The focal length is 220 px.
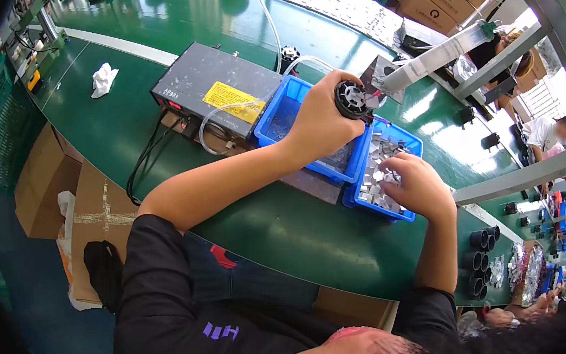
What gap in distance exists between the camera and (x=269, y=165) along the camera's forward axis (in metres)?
0.280

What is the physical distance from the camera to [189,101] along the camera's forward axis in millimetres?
343

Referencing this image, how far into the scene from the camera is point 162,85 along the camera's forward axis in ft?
1.114

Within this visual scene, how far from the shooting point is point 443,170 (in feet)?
1.632

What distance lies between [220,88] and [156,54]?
26.9cm

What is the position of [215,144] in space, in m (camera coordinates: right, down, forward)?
(-0.130, -0.061, 0.395)

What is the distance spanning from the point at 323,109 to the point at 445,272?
36.3cm

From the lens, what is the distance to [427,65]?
0.188 metres

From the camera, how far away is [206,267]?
50.1 centimetres

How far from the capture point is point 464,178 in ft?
1.642

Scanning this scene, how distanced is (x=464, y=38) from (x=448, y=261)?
35.7 centimetres

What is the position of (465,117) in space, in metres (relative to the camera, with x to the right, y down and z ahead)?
(0.659, -0.211, 0.555)

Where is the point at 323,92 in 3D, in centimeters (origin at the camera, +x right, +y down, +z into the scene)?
(5.0, -10.9, 25.9)

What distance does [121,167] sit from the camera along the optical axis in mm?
419

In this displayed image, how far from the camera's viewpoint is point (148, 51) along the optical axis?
419 millimetres
